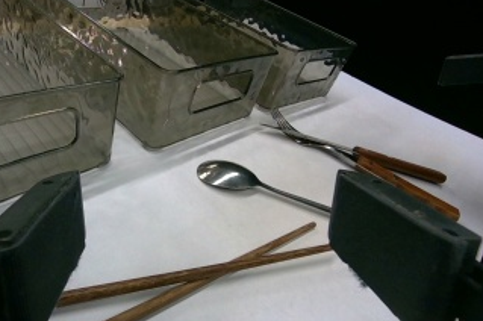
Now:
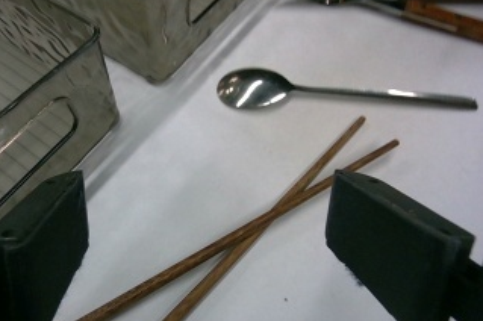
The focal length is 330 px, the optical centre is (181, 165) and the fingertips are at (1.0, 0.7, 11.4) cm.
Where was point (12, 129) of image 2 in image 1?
[18, 112]
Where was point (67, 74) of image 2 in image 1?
[86, 94]
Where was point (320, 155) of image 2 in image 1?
[272, 240]
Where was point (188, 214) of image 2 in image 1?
[142, 250]
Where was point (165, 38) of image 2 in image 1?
[168, 112]
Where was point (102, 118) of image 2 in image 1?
[91, 155]
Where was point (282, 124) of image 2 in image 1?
[245, 209]
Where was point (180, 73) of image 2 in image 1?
[171, 149]
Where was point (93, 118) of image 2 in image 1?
[84, 151]
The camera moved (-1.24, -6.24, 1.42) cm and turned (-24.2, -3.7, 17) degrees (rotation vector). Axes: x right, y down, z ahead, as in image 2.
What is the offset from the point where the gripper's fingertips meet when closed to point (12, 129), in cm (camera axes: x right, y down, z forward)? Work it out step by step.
Same point in image 1: (18, 112)
Lens distortion: small
With the camera's turn undone = (18, 112) rotated by (24.2, 3.7, -17) degrees = (-8, 13)
Parallax in y = 13 - 129 = -116 px
Pixels from centre = 13 - 165 = -152 px
Depth = (focal length · move down - pixels from centre · move ahead) / parallax = (330 · (-6.24) - (-152) · 1.42) / (-116) = (-2059.2 - (-215.84)) / (-116) = -1843.36 / (-116) = 15.9 cm
Right of the camera = (x - centre x) · depth / focal length = (12 - 181) · 15.9 / 330 = -8.1 cm
Down from the camera = (y - centre y) · depth / focal length = (129 - 165) · 15.9 / 330 = -1.7 cm
From the fingertips = (right, down, depth) - fingertips = (-8.1, -1.7, 15.9) - (1.0, 0.7, 11.4) = (-9.1, -2.4, 4.5) cm
Between the fingers? no
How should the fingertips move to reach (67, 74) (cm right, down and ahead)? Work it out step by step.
Same point in image 1: (86, 94)
Lens distortion: small
With the camera's turn undone = (86, 94) rotated by (24.2, 3.7, -17) degrees = (51, -35)
Parallax in y = -35 - 74 = -109 px
Pixels from centre = -35 - 165 = -200 px
Depth = (focal length · move down - pixels from centre · move ahead) / parallax = (330 · (-6.24) - (-200) · 1.42) / (-109) = (-2059.2 - (-284)) / (-109) = -1775.2 / (-109) = 16.3 cm
Right of the camera = (x - centre x) · depth / focal length = (67 - 181) · 16.3 / 330 = -5.6 cm
Down from the camera = (y - centre y) · depth / focal length = (74 - 165) · 16.3 / 330 = -4.5 cm
From the fingertips = (right, down, depth) - fingertips = (-5.6, -4.5, 16.3) - (1.0, 0.7, 11.4) = (-6.6, -5.2, 4.9) cm
Between the fingers? no
